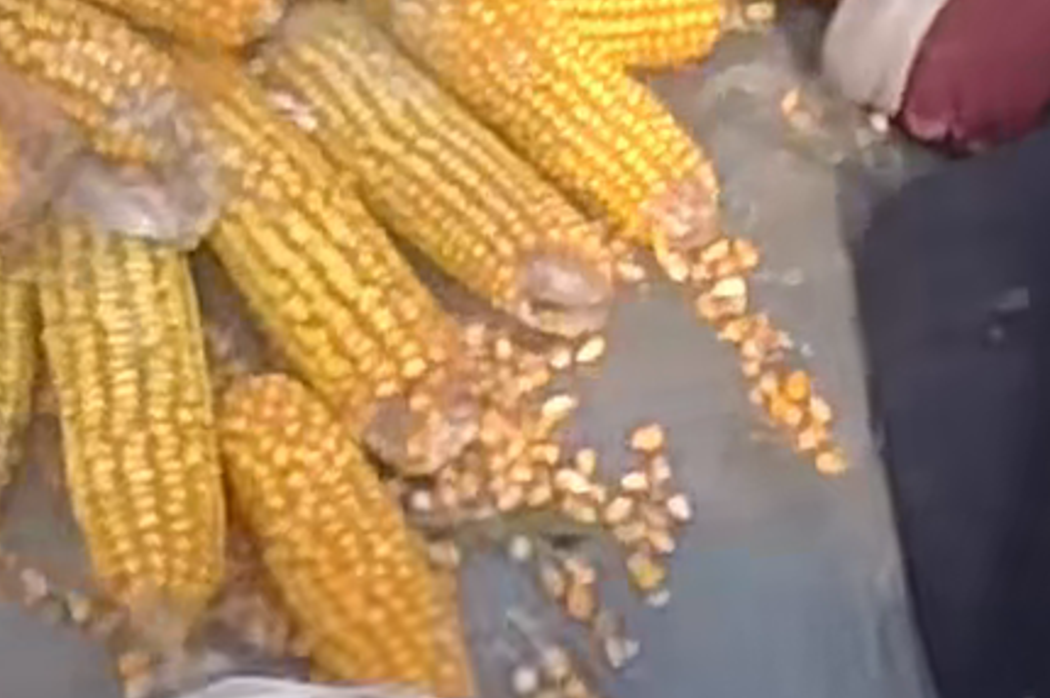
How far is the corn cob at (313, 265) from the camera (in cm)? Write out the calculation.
Opposite edges: (184, 60), (471, 436)
Actual size ≈ 16.1 cm
Apparent size = √((471 − 184)² + (436 − 60)²) = 473 px
Focal length ≈ 1900 px
Depth = focal length × actual size ÷ apparent size = 1900 × 16.1 ÷ 473 = 64.7 cm
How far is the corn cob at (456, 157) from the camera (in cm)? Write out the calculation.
Opposite edges: (278, 31), (604, 328)
Actual size ≈ 15.6 cm
Apparent size = √((604 − 278)² + (328 − 31)²) = 441 px
Depth = focal length × actual size ÷ apparent size = 1900 × 15.6 ÷ 441 = 67.2 cm
